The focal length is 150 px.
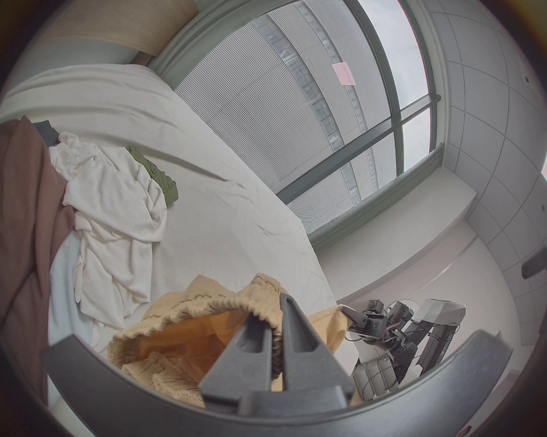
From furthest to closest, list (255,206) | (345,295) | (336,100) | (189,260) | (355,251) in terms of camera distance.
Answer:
(355,251)
(345,295)
(336,100)
(255,206)
(189,260)

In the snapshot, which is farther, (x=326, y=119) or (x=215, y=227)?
(x=326, y=119)

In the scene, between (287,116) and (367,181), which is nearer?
(287,116)

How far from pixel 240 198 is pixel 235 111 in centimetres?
78.0

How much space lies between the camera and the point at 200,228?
1.137ft

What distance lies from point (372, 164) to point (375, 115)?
0.555 m

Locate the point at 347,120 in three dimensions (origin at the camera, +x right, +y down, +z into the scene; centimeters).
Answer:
(71.5, -94.7, 116.4)

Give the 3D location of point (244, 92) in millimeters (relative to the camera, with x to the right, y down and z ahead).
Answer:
(-206, -921, 854)

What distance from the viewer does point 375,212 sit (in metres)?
1.802

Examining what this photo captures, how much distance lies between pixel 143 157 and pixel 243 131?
3.166 feet

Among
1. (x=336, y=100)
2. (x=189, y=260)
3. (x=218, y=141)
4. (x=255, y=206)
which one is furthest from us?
(x=336, y=100)

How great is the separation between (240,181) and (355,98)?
4.392 ft

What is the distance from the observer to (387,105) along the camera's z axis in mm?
1076

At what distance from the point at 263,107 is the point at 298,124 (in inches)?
13.12

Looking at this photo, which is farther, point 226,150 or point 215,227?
point 226,150

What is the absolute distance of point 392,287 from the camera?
5.810 ft

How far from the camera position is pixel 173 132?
0.432m

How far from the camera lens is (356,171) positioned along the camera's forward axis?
4.968 ft

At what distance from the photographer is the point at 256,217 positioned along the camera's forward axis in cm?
66.8

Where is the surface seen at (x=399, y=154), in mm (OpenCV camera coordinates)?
(1674, -854, 1488)

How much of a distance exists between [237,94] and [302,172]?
3.031 ft

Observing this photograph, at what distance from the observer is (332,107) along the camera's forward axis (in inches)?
41.84

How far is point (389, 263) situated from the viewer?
1.564 metres
